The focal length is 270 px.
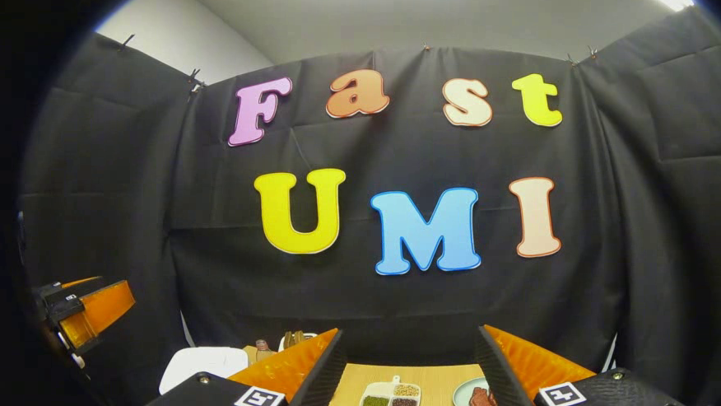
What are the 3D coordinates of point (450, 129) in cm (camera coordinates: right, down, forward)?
(30.4, -29.6, 85.7)

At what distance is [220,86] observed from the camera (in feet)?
3.342

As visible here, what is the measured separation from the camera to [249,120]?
96.8 cm

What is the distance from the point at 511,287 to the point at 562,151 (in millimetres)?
614

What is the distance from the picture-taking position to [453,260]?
2.614 feet

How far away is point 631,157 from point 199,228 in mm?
1675

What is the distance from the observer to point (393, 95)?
907 millimetres

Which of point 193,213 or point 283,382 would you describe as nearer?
point 283,382

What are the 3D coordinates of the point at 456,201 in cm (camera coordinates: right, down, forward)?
(30.9, -0.9, 81.9)

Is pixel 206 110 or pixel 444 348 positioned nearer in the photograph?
pixel 444 348

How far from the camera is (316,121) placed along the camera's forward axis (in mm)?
925

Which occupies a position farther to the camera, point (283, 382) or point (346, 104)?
point (346, 104)

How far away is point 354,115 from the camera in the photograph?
91.0cm

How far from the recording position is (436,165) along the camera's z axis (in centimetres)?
84.4

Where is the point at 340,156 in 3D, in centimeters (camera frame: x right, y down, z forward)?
(-7.2, -18.0, 88.7)

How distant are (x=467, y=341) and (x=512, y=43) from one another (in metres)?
2.582

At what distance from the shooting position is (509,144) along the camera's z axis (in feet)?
2.676

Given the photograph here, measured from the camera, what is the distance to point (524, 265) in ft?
2.417

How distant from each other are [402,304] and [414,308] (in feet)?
0.137

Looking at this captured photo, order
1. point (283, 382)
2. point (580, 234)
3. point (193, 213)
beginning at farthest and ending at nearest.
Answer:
point (193, 213) → point (580, 234) → point (283, 382)

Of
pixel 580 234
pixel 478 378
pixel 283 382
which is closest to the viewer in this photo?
pixel 283 382

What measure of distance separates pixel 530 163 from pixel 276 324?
1.150m

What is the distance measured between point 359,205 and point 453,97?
0.571m
